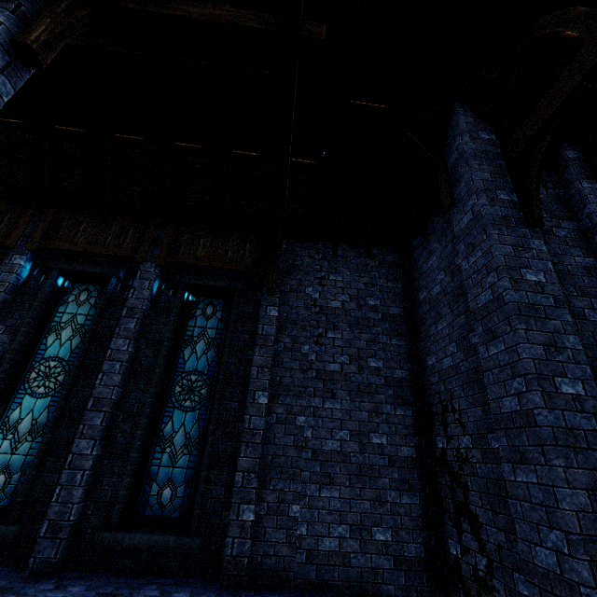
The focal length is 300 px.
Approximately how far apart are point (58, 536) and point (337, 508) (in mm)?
4646

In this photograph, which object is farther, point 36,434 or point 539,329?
point 36,434

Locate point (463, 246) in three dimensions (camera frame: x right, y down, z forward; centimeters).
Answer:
(279, -88, 505)

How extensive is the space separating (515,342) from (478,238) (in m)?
1.77

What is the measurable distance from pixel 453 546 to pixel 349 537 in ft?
5.56

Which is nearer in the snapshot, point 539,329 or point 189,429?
point 539,329

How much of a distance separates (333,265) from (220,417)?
14.7 feet

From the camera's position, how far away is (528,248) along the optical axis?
4309 mm

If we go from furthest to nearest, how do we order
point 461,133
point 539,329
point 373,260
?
point 373,260, point 461,133, point 539,329

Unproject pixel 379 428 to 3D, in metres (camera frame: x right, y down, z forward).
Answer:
(1.66, 2.67, 6.13)

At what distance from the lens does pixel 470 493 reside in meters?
4.62

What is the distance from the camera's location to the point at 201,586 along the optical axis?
15.5 ft

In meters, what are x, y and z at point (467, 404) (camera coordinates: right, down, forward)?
(2.79, 1.74, 4.92)

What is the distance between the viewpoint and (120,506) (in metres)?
5.25

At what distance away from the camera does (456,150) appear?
5.61 metres

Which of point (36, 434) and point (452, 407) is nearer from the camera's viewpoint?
point (452, 407)

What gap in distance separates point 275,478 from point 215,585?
1.74 metres

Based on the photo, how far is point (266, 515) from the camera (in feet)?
17.4

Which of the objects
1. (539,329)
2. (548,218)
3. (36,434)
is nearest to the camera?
(539,329)

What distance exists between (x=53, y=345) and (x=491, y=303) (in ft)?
28.2

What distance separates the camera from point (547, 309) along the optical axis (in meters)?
3.87

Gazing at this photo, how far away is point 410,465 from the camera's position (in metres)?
5.88

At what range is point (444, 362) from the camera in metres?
5.73
